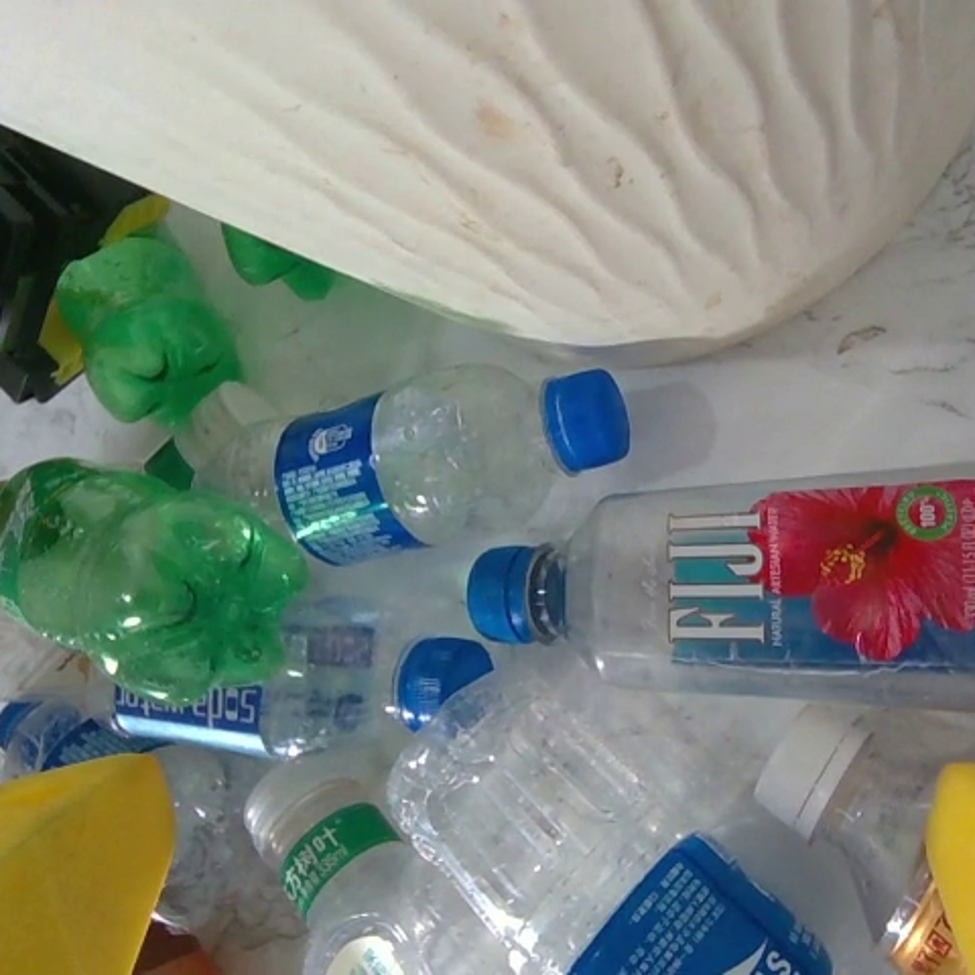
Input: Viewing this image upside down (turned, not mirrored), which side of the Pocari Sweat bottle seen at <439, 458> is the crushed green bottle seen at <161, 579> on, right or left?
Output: right
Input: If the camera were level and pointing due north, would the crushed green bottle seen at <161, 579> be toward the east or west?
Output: west
